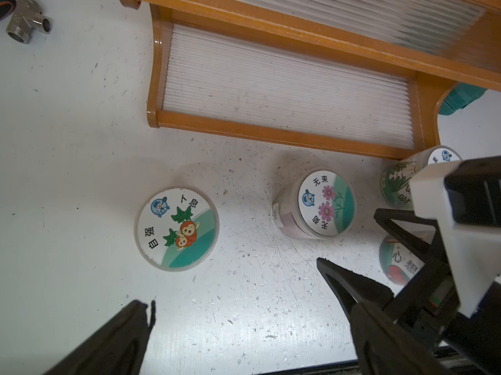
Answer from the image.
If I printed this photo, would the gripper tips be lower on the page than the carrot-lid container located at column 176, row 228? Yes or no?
Yes.
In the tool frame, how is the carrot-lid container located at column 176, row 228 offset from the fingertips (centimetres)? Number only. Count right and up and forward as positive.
-7.6, -4.2, 11.6
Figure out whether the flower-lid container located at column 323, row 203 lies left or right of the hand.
right
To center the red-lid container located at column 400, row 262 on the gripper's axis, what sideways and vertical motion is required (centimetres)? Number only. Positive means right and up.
22.3, -14.6
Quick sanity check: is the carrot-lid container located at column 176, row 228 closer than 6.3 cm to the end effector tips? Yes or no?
No.
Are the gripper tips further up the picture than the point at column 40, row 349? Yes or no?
Yes.
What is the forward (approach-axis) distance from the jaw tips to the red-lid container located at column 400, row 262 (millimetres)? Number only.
179
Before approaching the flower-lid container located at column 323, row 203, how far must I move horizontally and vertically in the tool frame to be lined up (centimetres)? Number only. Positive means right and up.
8.7, -4.1
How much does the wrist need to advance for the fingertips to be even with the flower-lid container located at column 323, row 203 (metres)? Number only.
0.162
